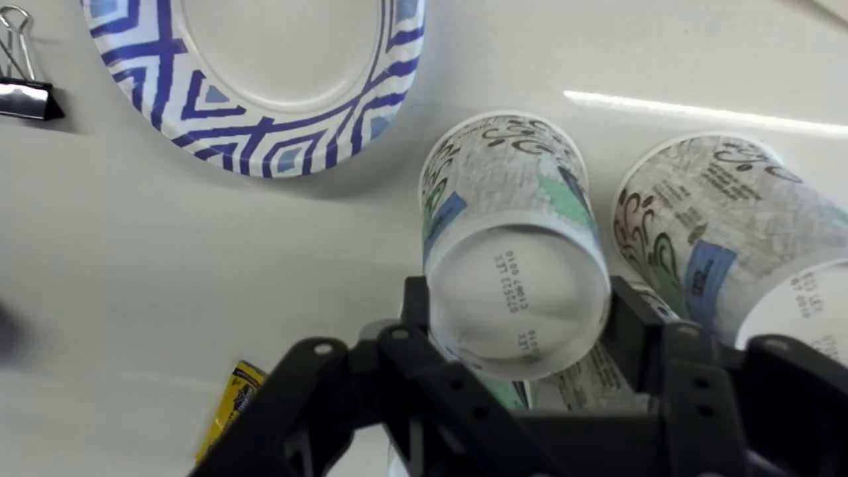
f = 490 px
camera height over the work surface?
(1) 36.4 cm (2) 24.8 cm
(2) 24.8 cm
